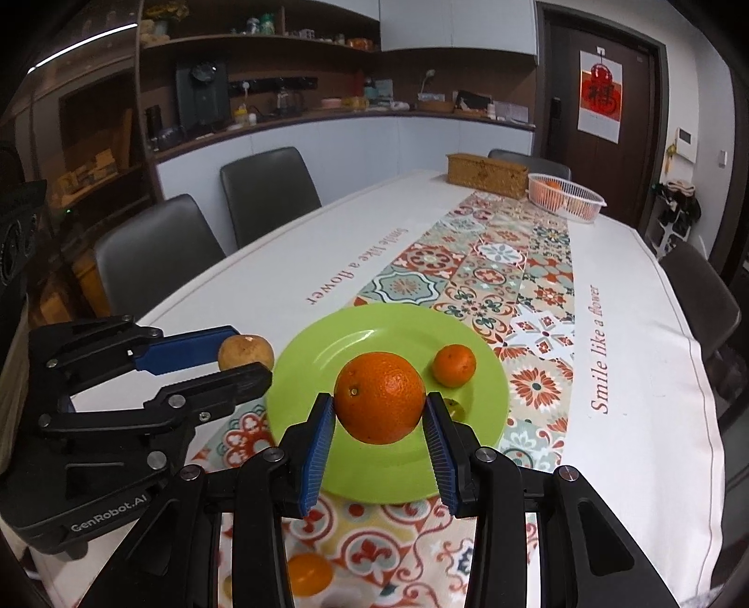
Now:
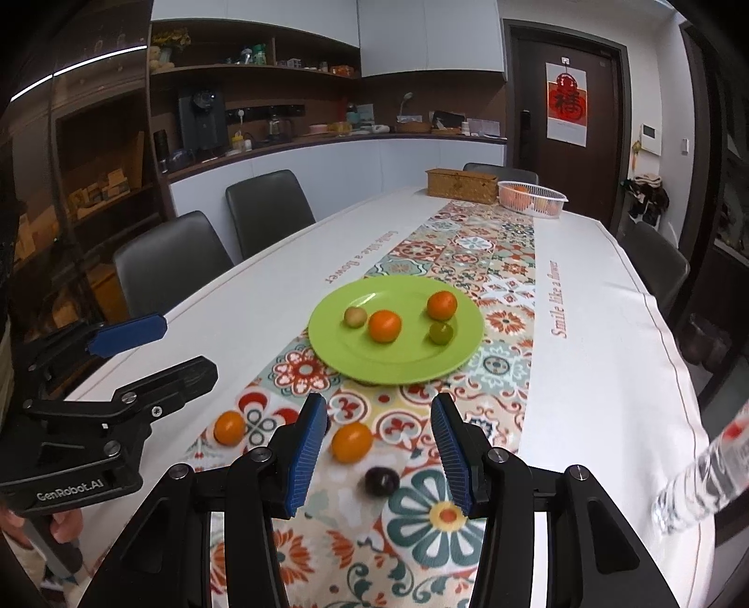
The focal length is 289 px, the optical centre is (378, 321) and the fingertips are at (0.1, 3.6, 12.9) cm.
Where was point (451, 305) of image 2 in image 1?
[468, 369]
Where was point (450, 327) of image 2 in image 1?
[462, 405]
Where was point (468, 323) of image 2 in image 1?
[486, 392]
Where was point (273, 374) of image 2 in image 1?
[224, 446]
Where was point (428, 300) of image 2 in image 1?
[436, 354]
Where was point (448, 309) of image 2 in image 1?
[462, 376]
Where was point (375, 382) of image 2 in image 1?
[348, 497]
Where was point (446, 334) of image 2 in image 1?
[456, 418]
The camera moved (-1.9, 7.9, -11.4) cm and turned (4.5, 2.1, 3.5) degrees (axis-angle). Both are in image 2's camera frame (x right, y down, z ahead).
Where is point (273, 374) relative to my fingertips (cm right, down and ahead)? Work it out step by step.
Same point in image 1: (224, 446)
Lens distortion: too large to triangulate
Estimated depth ≈ 31.9 cm
Right of the camera ≈ -12.3 cm
Down from the camera ≈ 6.2 cm
From the fingertips = (right, down, depth) - fingertips = (-12.3, 6.2, 31.9) - (0.1, 3.6, 12.9) = (-12.4, 2.6, 19.0) cm
Would closing now pinch that exact spot? no
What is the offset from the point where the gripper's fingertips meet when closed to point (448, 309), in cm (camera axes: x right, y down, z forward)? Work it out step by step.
Same point in image 1: (462, 376)
Lens distortion: small
Corrected for the turn = (462, 376) rotated by (-4.5, -2.1, -3.5) degrees = (456, 394)
Disparity in y = 394 - 309 = 85 px
Pixels from centre = 394 - 321 = 73 px
Depth = (focal length · move down - pixels from centre · move ahead) / disparity = (289 · 7.9 - 73 · (-11.4)) / 85 = (2283.1 - (-832.2)) / 85 = 3115.3 / 85 = 36.7 cm
Right of the camera = (x - centre x) · depth / focal length = (448 - 378) · 36.7 / 289 = 8.9 cm
Down from the camera = (y - centre y) · depth / focal length = (309 - 321) · 36.7 / 289 = -1.5 cm
From the fingertips = (right, down, depth) - fingertips = (8.9, -1.5, 36.7) - (0.1, 3.6, 12.9) = (8.8, -5.1, 23.8) cm
Would closing now pinch that exact spot? no
